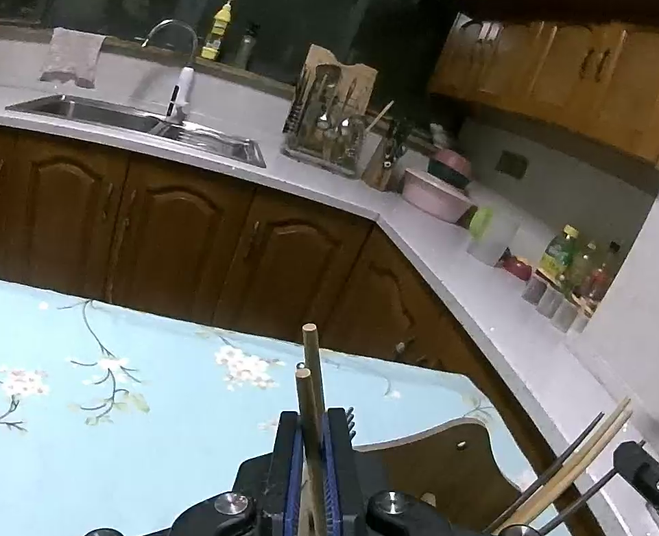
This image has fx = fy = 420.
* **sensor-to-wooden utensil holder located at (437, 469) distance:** 0.21 m
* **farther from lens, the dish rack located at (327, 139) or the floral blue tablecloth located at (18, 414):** the dish rack
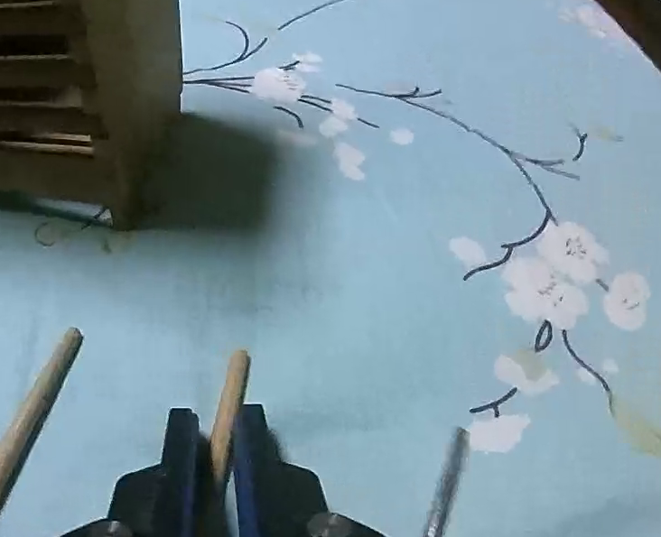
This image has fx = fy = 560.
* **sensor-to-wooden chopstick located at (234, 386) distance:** 0.13 m
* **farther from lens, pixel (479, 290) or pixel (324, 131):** pixel (324, 131)
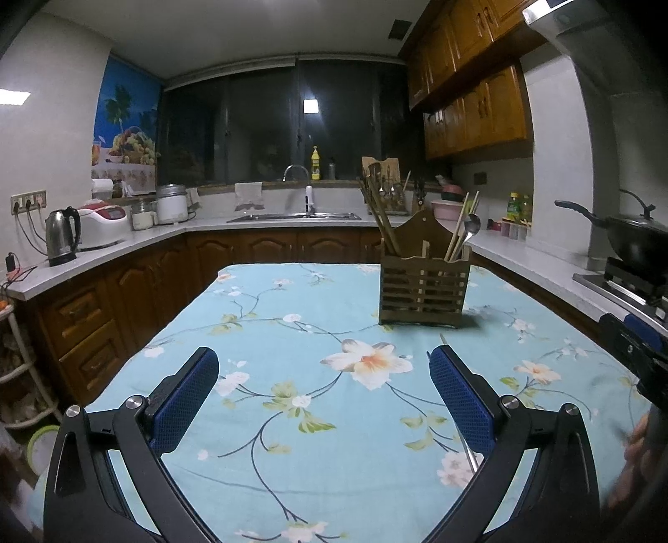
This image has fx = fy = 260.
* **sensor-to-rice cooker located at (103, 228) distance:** 0.86 m
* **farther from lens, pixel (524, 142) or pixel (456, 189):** pixel (456, 189)
